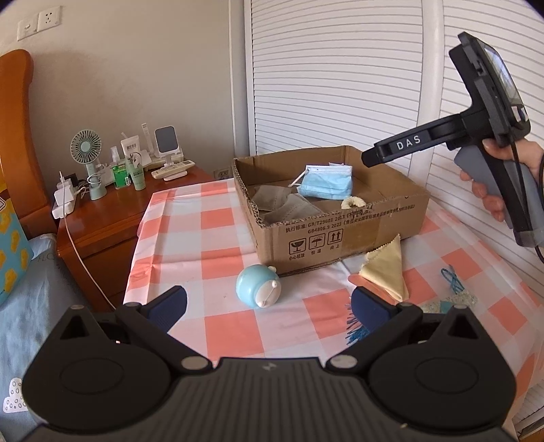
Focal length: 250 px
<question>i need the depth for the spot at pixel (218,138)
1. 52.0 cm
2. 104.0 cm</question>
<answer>2. 104.0 cm</answer>
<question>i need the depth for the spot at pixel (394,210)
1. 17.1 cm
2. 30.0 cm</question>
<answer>2. 30.0 cm</answer>
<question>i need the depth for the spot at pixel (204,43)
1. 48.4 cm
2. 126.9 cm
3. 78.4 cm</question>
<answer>3. 78.4 cm</answer>
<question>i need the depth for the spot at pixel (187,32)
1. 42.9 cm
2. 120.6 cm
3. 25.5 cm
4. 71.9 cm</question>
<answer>4. 71.9 cm</answer>
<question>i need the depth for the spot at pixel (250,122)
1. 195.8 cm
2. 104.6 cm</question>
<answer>2. 104.6 cm</answer>
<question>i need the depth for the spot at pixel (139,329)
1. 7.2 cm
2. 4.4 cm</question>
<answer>1. 7.2 cm</answer>
